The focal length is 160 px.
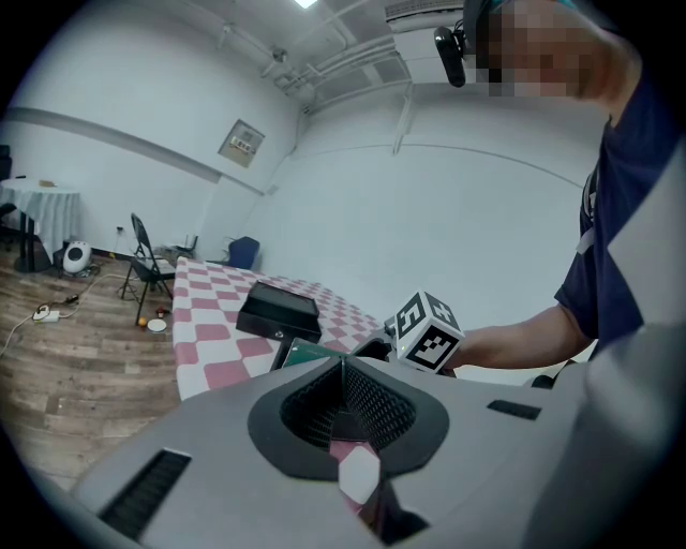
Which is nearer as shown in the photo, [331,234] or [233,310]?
[233,310]

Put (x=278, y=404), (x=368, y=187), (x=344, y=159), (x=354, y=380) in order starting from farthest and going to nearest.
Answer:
(x=344, y=159)
(x=368, y=187)
(x=354, y=380)
(x=278, y=404)

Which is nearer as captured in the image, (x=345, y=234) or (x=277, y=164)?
(x=345, y=234)

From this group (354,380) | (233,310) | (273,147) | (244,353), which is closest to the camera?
(354,380)

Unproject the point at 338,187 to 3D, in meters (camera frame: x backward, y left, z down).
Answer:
(-1.414, 0.038, -0.830)

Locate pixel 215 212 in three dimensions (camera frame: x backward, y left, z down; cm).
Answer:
(-180.5, 172.7, -85.2)

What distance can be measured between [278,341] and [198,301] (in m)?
0.277

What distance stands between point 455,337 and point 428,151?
1395 mm

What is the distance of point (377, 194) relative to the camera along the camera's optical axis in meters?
1.162

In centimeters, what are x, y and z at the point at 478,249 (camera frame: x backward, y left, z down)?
(-74.3, -76.2, -14.4)

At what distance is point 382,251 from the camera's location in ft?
3.543

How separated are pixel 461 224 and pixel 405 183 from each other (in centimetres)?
49.8

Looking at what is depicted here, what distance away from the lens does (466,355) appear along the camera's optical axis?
0.198m

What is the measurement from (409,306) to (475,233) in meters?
0.911

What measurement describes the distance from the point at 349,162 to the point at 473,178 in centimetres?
109.2

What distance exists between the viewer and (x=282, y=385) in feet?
0.218

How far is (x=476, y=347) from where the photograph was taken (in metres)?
0.191

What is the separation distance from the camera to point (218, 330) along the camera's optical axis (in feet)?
1.102

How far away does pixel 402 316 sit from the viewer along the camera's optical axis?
0.215 metres

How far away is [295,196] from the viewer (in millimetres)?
1782

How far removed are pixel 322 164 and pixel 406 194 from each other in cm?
114.6

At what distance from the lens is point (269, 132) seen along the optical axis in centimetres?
177.4

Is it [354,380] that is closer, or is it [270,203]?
[354,380]
